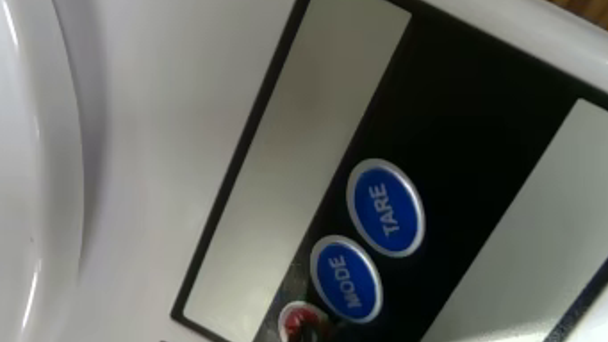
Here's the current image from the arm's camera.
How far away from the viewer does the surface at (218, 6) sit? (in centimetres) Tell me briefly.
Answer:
Estimated at 8.6 cm.
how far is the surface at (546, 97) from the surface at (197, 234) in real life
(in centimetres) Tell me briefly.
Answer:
Around 6.0 cm.
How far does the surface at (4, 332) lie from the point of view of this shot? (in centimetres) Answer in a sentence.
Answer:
It's roughly 10.4 cm from the lens.
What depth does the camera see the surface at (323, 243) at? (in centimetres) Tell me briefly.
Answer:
Roughly 9.2 cm from the viewpoint.
